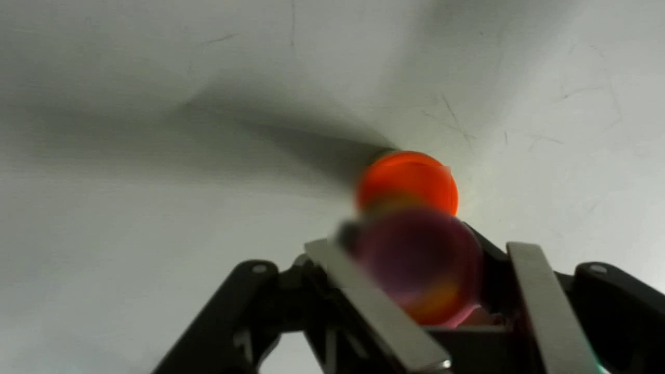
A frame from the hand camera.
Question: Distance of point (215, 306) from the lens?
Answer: 9.1 centimeters

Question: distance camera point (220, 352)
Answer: 7.6 centimeters

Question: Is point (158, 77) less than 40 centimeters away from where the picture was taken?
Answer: yes

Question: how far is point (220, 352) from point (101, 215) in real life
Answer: 22.1 centimeters

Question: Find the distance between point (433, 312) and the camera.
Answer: 12.5 centimeters

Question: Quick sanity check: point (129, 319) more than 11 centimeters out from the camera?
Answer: yes

